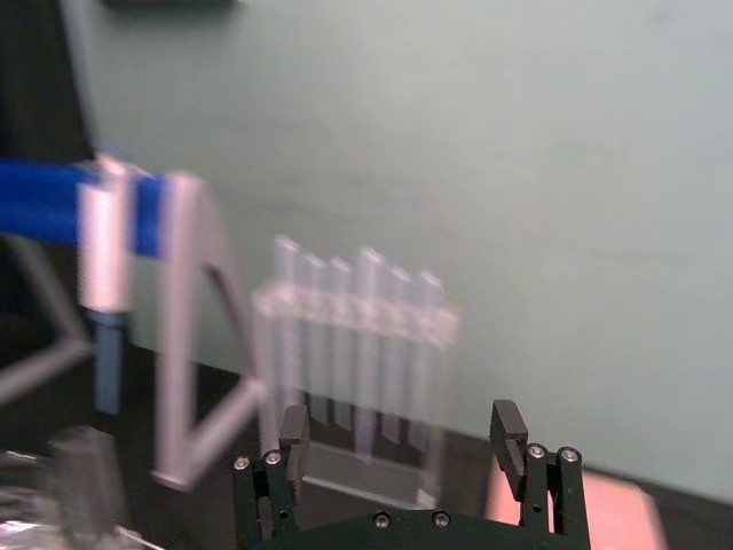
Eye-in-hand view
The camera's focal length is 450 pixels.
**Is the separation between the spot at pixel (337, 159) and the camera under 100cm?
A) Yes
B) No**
A

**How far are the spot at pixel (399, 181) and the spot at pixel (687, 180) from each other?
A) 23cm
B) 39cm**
B

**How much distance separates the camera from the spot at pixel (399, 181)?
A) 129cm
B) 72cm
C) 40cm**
B

